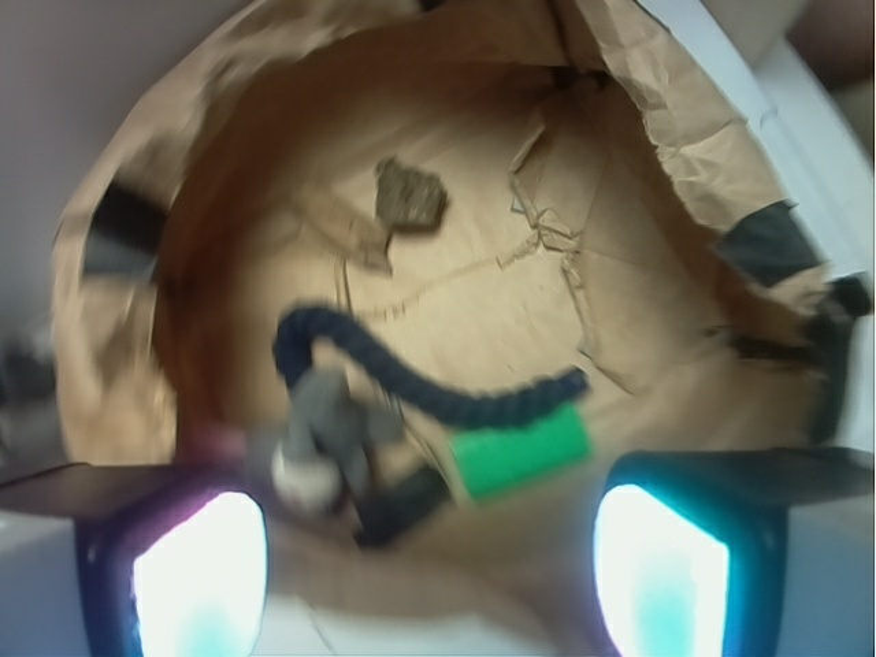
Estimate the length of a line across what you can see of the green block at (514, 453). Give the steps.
Real size ≈ 6.1 cm
Edges: (457, 468), (587, 436)
Size in the image = √((587 − 457)² + (468 − 436)²) = 134 px
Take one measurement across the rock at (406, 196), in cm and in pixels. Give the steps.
Real size ≈ 3.6 cm
Edges: (375, 196), (446, 196)
Size in the image = 446 − 375 = 71 px
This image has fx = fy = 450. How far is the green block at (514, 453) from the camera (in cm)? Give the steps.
Distance = focal length × real size / size in the image = 450 × 6.1 / 134 = 20.5 cm
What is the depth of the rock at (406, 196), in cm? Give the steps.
Distance = focal length × real size / size in the image = 450 × 3.6 / 71 = 22.8 cm
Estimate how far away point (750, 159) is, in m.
0.12
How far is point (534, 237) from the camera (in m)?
0.23
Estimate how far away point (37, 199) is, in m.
0.24
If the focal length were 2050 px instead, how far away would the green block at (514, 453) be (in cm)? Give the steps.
Distance = focal length × real size / size in the image = 2050 × 6.1 / 134 = 93.3 cm
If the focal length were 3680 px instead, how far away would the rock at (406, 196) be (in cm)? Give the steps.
Distance = focal length × real size / size in the image = 3680 × 3.6 / 71 = 186.6 cm
